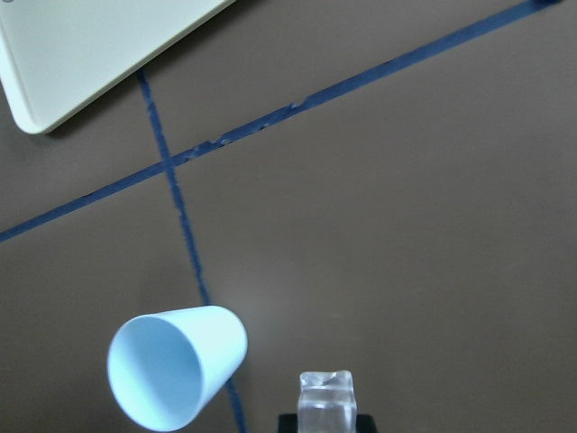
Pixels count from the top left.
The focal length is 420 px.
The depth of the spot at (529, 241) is 27.2cm.
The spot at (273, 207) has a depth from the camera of 33.5cm.
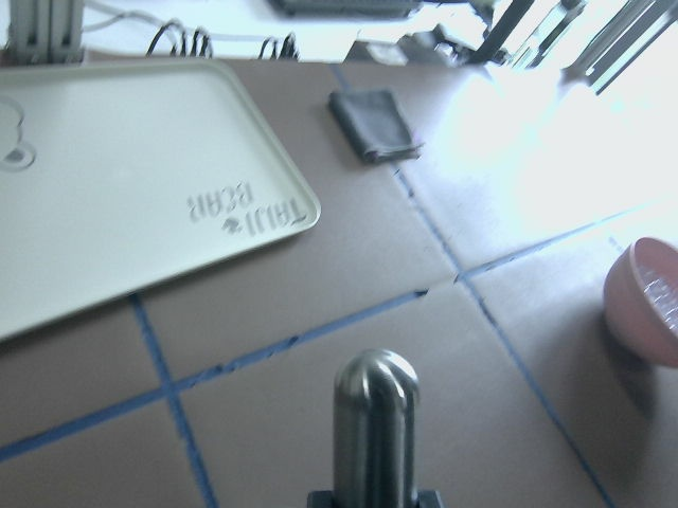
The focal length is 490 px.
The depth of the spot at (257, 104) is 63.9cm.
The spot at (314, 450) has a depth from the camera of 42.1cm.
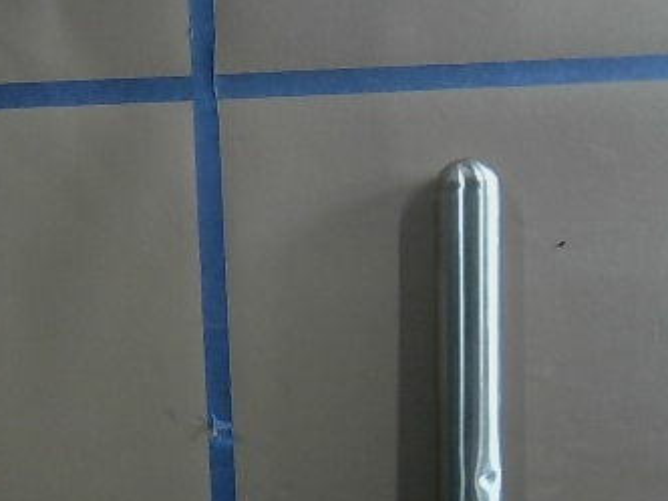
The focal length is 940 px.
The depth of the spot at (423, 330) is 36.9cm.
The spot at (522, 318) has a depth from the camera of 37.4cm.
